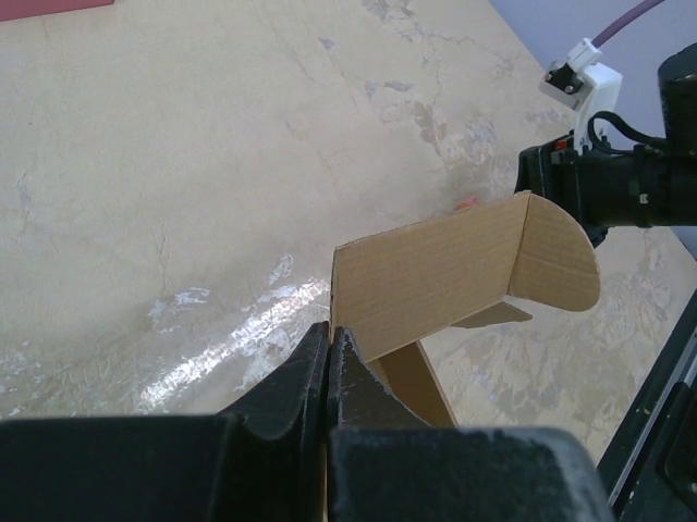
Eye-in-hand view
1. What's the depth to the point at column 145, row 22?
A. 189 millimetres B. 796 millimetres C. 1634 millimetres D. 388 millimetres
D.
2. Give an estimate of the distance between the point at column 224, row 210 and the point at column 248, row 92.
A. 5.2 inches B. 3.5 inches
A.
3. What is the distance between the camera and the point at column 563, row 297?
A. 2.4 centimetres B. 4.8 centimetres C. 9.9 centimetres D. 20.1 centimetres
D.
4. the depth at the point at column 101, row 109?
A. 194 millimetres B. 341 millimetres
B.
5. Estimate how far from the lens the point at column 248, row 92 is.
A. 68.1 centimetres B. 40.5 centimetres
B.
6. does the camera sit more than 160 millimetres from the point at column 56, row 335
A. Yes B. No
A.
